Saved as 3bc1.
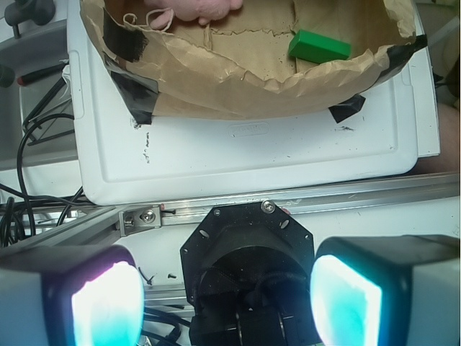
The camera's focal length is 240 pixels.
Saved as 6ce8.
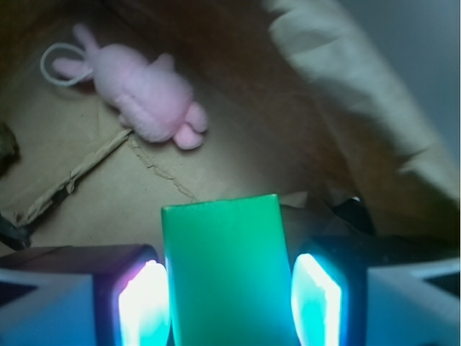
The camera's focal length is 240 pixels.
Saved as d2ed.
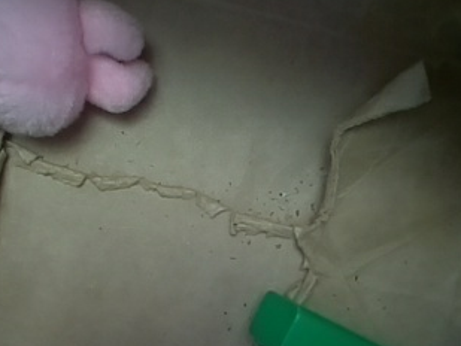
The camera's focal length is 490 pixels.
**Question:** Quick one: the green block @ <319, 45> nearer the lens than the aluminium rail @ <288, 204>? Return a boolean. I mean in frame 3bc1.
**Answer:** true

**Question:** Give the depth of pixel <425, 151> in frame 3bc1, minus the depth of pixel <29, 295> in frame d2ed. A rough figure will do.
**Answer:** 12 centimeters

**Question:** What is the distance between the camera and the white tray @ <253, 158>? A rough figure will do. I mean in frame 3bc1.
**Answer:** 29 centimeters

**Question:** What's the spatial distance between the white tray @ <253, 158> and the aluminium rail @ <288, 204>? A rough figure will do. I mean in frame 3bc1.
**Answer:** 7 centimeters

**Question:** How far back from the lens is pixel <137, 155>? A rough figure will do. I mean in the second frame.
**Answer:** 17 centimeters

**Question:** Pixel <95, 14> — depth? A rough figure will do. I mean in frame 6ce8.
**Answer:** 18 centimeters

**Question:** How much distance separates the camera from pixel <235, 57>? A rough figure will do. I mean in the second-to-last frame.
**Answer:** 15 centimeters

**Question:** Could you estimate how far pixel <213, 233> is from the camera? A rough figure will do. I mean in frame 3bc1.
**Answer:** 29 centimeters

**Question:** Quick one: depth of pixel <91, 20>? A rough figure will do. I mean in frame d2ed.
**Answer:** 14 centimeters

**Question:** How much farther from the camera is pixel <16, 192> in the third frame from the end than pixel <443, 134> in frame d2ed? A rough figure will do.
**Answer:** 16 centimeters

